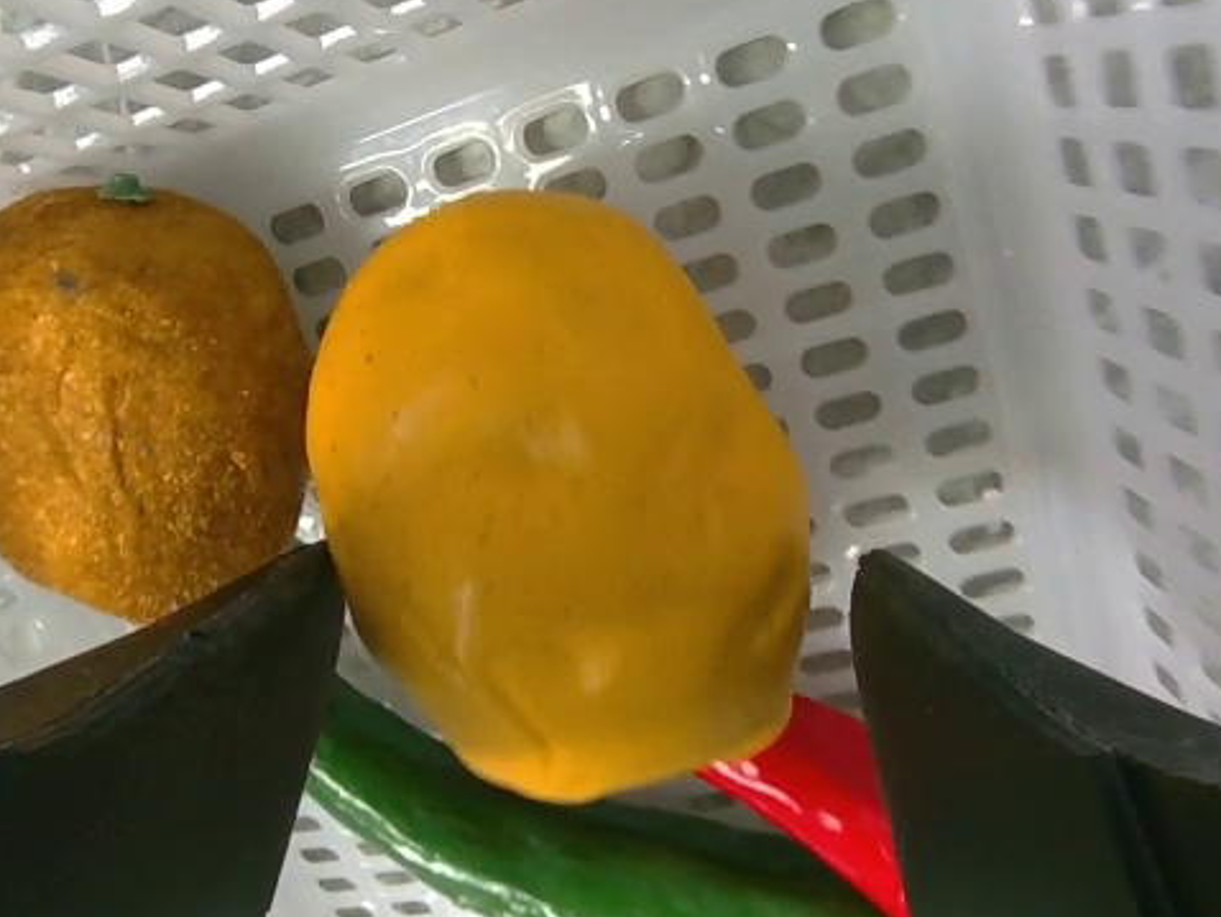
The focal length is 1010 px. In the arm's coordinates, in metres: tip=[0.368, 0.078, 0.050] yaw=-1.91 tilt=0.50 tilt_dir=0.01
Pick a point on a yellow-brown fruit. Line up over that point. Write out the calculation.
Yellow-brown fruit: pixel (113, 343)
Where the gripper would land: (589, 571)
Offset right in the image ~ -0.065 m
Offset up in the image ~ 0.036 m
Image right, in the arm's axes = (cos(yaw), sin(yaw)) = (cos(-1.91), sin(-1.91)) = (-0.333, -0.943)
Image up, in the arm's axes = (-sin(yaw), cos(yaw)) = (0.943, -0.333)
Move = offset right * image right + offset up * image up = -0.065 * (-0.333, -0.943) + 0.036 * (0.943, -0.333) = (0.056, 0.049) m
Target = tip + move = (0.368, 0.078) + (0.056, 0.049) = (0.424, 0.127) m
Length of the move = sqrt(0.056**2 + 0.049**2) = 0.074 m
Already lined up (within 0.02 m)? 0.074 >= 0.02, so no
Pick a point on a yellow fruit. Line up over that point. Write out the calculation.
Yellow fruit: pixel (558, 476)
Where the gripper would land: (589, 571)
Offset right in the image ~ 0.003 m
Offset up in the image ~ 0.029 m
Image right, in the arm's axes = (cos(yaw), sin(yaw)) = (cos(-1.91), sin(-1.91)) = (-0.333, -0.943)
Image up, in the arm's axes = (-sin(yaw), cos(yaw)) = (0.943, -0.333)
Move = offset right * image right + offset up * image up = 0.003 * (-0.333, -0.943) + 0.029 * (0.943, -0.333) = (0.026, -0.012) m
Target = tip + move = (0.368, 0.078) + (0.026, -0.012) = (0.394, 0.066) m
Length of the move = sqrt(0.026**2 + (-0.012)**2) = 0.029 m
Already lined up (within 0.02 m)? 0.029 >= 0.02, so no
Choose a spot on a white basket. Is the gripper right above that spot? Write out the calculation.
White basket: pixel (1023, 144)
Where the gripper would land: (589, 571)
Offset right in the image ~ 0.057 m
Offset up in the image ~ 0.059 m
Image right, in the arm's axes = (cos(yaw), sin(yaw)) = (cos(-1.91), sin(-1.91)) = (-0.333, -0.943)
Image up, in the arm's axes = (-sin(yaw), cos(yaw)) = (0.943, -0.333)
Move = offset right * image right + offset up * image up = 0.057 * (-0.333, -0.943) + 0.059 * (0.943, -0.333) = (0.037, -0.073) m
Target = tip + move = (0.368, 0.078) + (0.037, -0.073) = (0.405, 0.005) m
Length of the move = sqrt(0.037**2 + (-0.073)**2) = 0.082 m
Lined up (within 0.02 m)? 0.082 >= 0.02, so no
